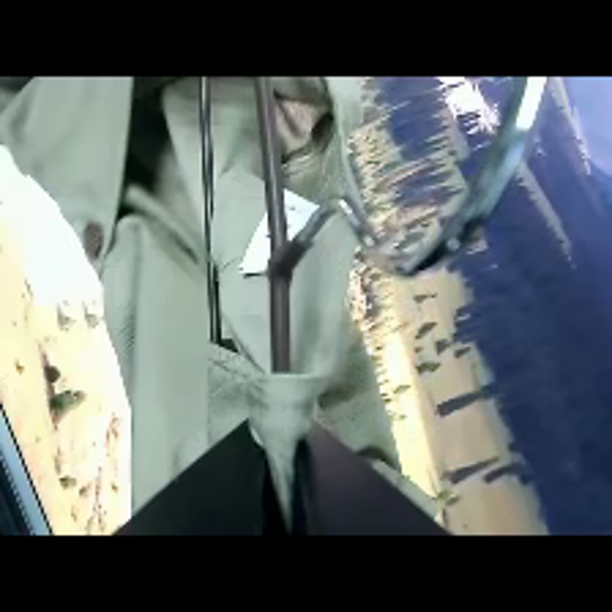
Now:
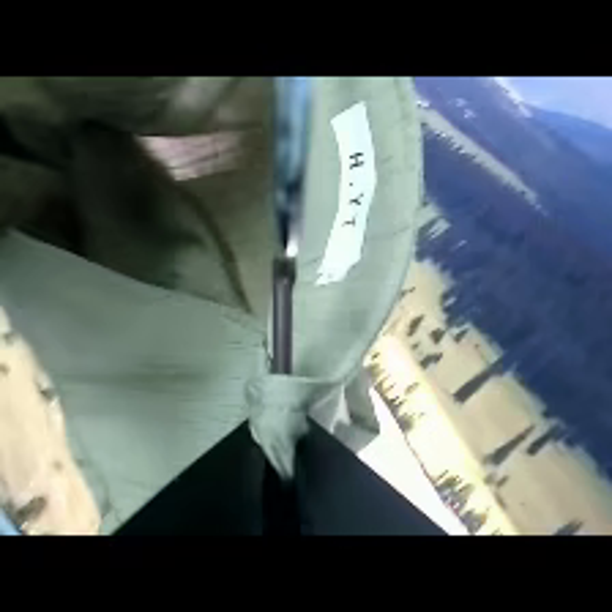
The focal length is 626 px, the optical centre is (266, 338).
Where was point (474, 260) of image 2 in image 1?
[497, 288]
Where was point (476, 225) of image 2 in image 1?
[510, 255]
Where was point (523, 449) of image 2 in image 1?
[481, 475]
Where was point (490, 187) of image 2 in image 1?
[535, 224]
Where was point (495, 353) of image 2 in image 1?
[487, 378]
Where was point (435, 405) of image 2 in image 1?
[418, 411]
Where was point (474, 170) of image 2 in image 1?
[525, 203]
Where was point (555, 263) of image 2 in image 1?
[568, 315]
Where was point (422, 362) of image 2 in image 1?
[419, 367]
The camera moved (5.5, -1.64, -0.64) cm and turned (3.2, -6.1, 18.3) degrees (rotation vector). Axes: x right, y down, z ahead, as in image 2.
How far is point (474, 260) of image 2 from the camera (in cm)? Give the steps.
Match in image 1: (497, 288)
Lens distortion: small
Without the rotation = (497, 288) rotated by (-3.2, 6.1, -18.3) degrees = (550, 238)
Disparity in x = 550 - 474 = 76 px
Pixels from centre = 550 - 266 = 284 px
Depth = (focal length × move right - pixels from centre × move ahead) / disparity = (626 × 5.5 - 284 × (-0.64)) / 76 = (3443 - (-181.76)) / 76 = 3624.76 / 76 = 47.7 cm
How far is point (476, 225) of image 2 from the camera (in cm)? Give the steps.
Match in image 1: (510, 255)
Lens distortion: small
Without the rotation = (510, 255) rotated by (-3.2, 6.1, -18.3) degrees = (551, 201)
Disparity in x = 551 - 476 = 75 px
Pixels from centre = 551 - 266 = 285 px
Depth = (focal length × move right - pixels from centre × move ahead) / disparity = (626 × 5.5 - 285 × (-0.64)) / 75 = (3443 - (-182.4)) / 75 = 3625.4 / 75 = 48.3 cm
